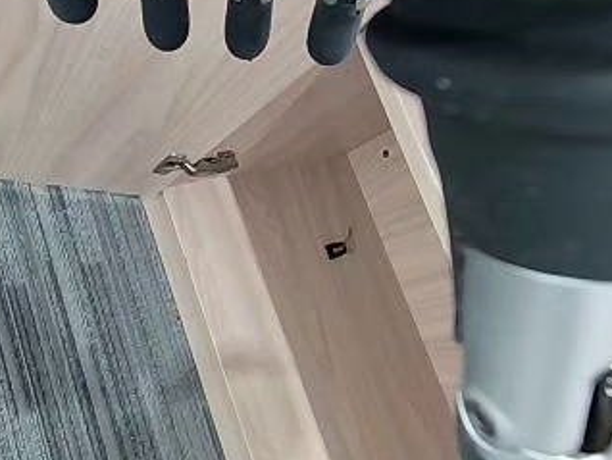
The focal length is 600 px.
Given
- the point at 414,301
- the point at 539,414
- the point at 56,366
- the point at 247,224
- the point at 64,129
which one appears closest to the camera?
the point at 539,414

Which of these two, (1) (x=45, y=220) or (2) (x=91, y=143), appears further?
(1) (x=45, y=220)

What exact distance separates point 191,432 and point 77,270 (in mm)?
240

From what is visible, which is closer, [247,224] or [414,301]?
[247,224]

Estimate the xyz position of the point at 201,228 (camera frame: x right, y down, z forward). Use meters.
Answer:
(-0.133, -0.003, 0.748)

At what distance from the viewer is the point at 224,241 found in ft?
2.501

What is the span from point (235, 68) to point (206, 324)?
0.342m

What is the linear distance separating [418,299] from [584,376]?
83.7 cm

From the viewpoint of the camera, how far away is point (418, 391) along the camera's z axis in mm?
885

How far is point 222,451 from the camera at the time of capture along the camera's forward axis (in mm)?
754

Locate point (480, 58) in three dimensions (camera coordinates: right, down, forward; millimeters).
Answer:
(17, -17, 63)

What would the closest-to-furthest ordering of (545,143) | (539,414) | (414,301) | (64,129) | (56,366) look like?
(545,143) → (539,414) → (64,129) → (56,366) → (414,301)

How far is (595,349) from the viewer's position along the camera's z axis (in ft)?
0.271

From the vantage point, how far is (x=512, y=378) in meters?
0.089

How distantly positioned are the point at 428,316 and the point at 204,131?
1.518 ft

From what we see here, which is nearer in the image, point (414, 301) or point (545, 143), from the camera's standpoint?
point (545, 143)

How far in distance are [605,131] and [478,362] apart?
41 millimetres

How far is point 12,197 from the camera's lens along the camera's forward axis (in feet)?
2.197

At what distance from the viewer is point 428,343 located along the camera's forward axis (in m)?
0.917

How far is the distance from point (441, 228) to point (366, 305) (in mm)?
389

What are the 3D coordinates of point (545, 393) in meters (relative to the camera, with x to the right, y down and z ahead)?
(0.031, 0.021, 0.088)

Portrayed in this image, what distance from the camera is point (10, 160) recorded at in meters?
0.600

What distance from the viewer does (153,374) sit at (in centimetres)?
72.5
